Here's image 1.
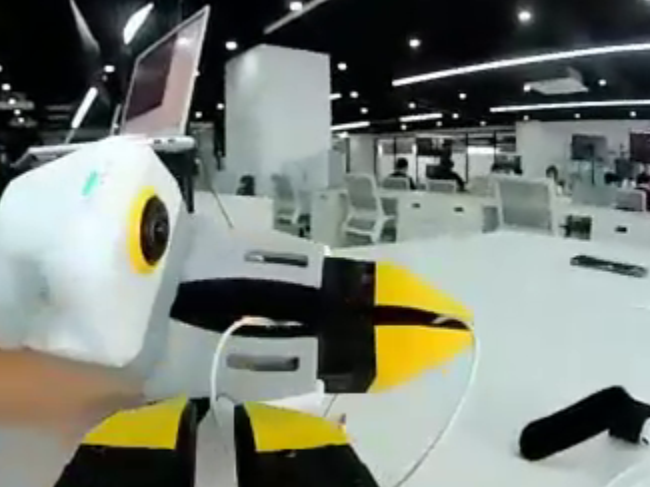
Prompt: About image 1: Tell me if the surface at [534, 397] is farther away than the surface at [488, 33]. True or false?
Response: false

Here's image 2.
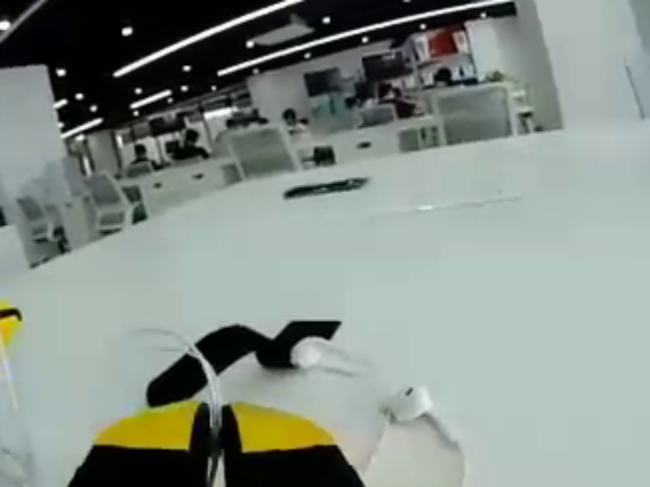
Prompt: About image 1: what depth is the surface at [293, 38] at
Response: The estimated depth of the surface at [293, 38] from the camera is 4.82 metres.

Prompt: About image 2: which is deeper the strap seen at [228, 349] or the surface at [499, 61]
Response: Of the strap seen at [228, 349] and the surface at [499, 61], the one with the larger depth is the surface at [499, 61].

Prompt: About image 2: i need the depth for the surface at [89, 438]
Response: The estimated depth of the surface at [89, 438] from the camera is 0.17 metres.

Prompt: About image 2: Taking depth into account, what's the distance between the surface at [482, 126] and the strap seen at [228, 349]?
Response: A string stretched from the surface at [482, 126] to the strap seen at [228, 349] would measure 2.16 metres.

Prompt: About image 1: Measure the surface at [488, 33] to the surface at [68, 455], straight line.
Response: The vector from the surface at [488, 33] to the surface at [68, 455] has a length of 5.32 metres.

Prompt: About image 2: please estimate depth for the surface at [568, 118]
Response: The camera sees the surface at [568, 118] at a depth of 2.29 metres.

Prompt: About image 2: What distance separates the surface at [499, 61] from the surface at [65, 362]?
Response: The vector from the surface at [499, 61] to the surface at [65, 362] has a length of 4.94 metres.

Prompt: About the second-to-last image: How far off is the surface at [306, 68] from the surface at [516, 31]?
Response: The actual distance between the surface at [516, 31] and the surface at [306, 68] is close to 2.69 metres.

